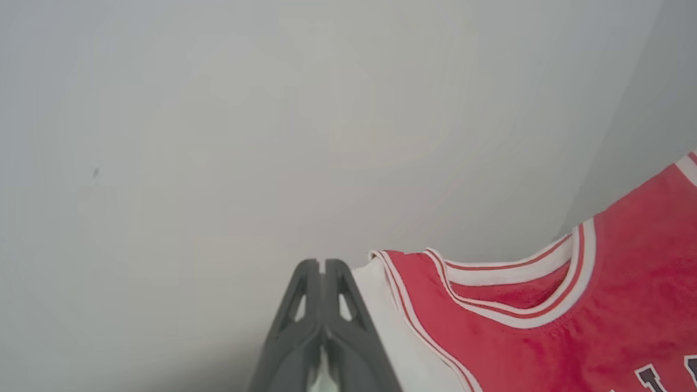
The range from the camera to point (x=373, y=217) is 22.5 inches.
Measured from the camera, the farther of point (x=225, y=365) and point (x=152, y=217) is point (x=225, y=365).
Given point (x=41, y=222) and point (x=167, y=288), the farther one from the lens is point (x=167, y=288).
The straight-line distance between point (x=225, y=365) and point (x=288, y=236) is 11.6 inches.
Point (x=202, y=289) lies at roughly 21.2 inches from the camera.
